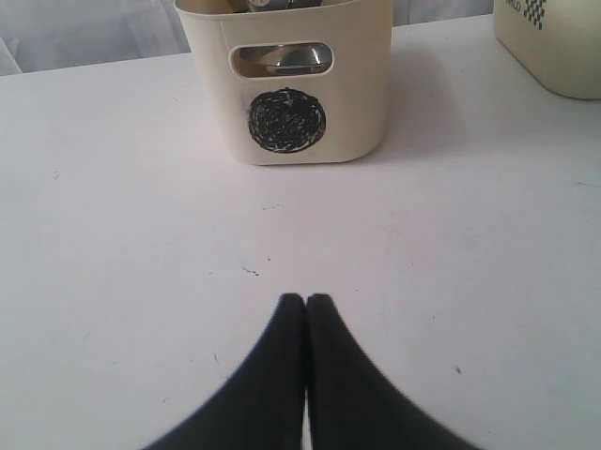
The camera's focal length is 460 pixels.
- I need to know: is the spot at column 479, row 319 over 60 cm from the camera? True or false?
- false
- For this image, determine the depth of the spot at column 232, row 352.
- around 28.0 cm
- Could you estimate how far the circle bin located at column 286, row 83 is from the camera?
- around 36.6 cm
- Camera distance of the spot at column 74, row 290?
- around 33.7 cm
- Find the distance between the spot at column 386, row 145 and the camera.
- around 44.2 cm
- depth from camera for the spot at column 547, row 23
- around 45.5 cm
- What's the depth of the spot at column 478, row 97 in this frame?
- around 49.4 cm
